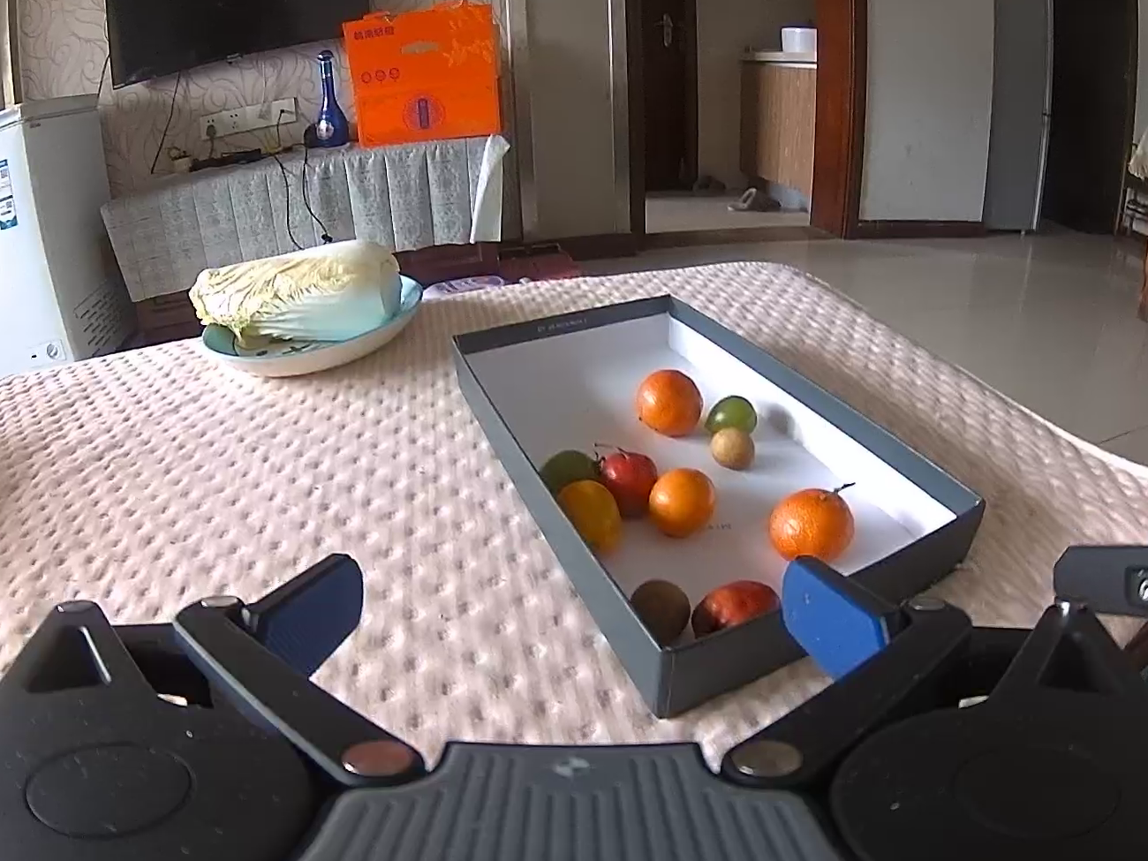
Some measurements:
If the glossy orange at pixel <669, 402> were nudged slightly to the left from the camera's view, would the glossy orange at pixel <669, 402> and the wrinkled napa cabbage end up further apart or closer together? Closer together
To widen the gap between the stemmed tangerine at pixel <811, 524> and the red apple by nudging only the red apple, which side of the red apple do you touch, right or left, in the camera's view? Right
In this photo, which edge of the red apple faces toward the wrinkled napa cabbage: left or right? Left
